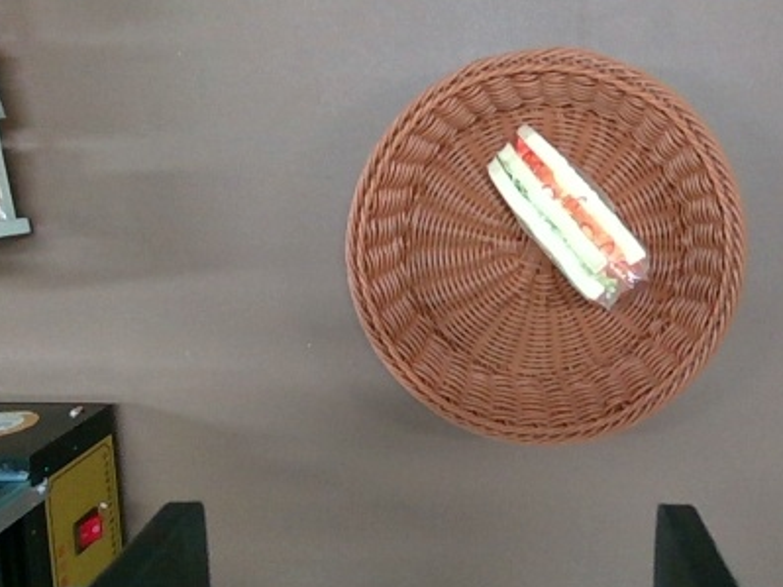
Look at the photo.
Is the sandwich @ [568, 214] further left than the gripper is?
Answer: No.
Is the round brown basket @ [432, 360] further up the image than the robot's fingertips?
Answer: Yes.
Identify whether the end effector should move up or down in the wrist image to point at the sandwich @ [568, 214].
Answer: Should be up.
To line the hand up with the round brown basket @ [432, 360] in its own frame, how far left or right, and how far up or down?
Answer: Move the gripper 3.4 centimeters left and 9.0 centimeters down.
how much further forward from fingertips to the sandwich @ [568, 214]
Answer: I'd say 35.5 centimeters.
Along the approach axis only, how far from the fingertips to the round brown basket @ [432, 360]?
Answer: Roughly 42.9 centimeters ahead of the tips.
